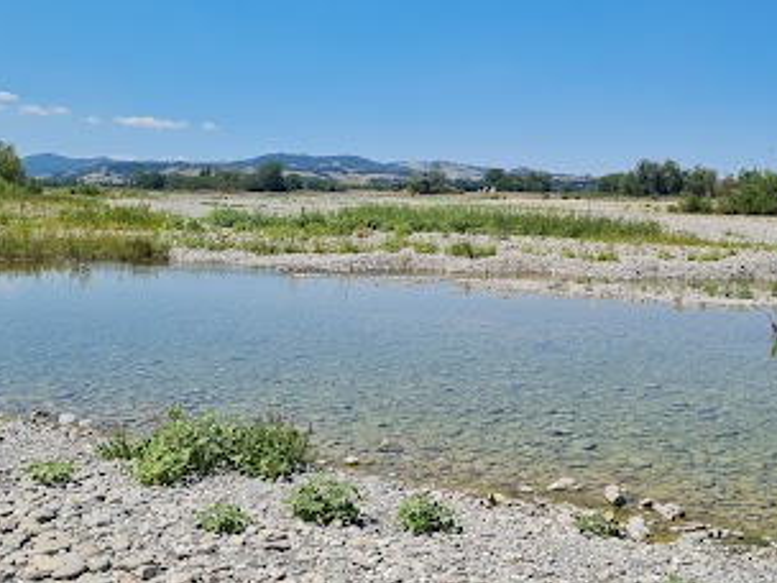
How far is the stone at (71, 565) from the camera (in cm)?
743.0
